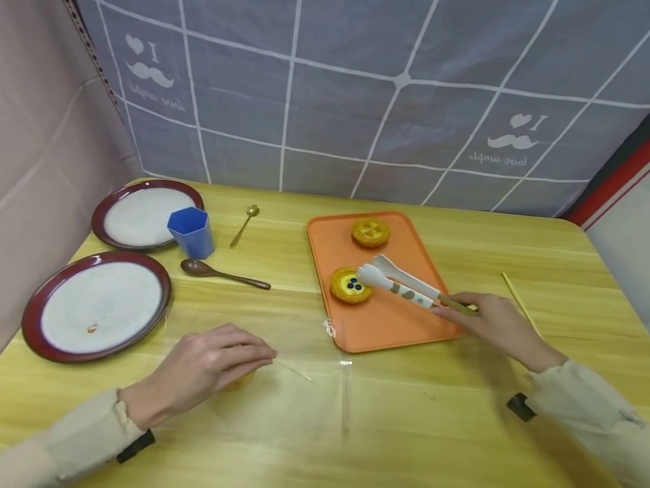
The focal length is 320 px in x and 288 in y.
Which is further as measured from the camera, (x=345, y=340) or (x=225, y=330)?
(x=345, y=340)

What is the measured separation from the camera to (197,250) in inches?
21.33

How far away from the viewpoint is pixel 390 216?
66.5 centimetres

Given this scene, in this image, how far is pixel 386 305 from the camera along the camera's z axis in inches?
20.81

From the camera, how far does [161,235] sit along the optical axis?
597mm

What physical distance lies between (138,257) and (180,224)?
0.398 ft

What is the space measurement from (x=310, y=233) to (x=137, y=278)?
31.6 centimetres

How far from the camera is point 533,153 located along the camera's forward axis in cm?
58.5

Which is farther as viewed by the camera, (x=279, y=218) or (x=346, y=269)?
(x=279, y=218)

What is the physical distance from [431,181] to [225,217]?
16.52 inches

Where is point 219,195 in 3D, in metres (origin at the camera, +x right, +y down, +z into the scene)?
(-0.227, -0.116, 0.672)

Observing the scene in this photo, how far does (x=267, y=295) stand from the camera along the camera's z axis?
0.527m

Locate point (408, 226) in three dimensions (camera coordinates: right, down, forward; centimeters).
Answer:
(16.6, -4.0, 64.0)

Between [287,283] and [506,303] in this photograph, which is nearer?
[506,303]

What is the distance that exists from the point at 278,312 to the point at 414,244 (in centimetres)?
29.4

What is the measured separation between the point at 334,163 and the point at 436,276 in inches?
11.65

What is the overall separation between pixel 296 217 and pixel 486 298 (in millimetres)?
377

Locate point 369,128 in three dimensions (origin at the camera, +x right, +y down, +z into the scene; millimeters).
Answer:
(73, -211, 525)

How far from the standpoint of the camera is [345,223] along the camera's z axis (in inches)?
25.36

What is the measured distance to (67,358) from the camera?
42.9 cm

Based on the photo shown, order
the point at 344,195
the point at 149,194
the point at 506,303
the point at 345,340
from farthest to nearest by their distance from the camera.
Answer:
the point at 344,195 > the point at 149,194 > the point at 345,340 > the point at 506,303

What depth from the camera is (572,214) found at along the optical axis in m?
0.744

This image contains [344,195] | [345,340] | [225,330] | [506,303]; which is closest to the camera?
[225,330]
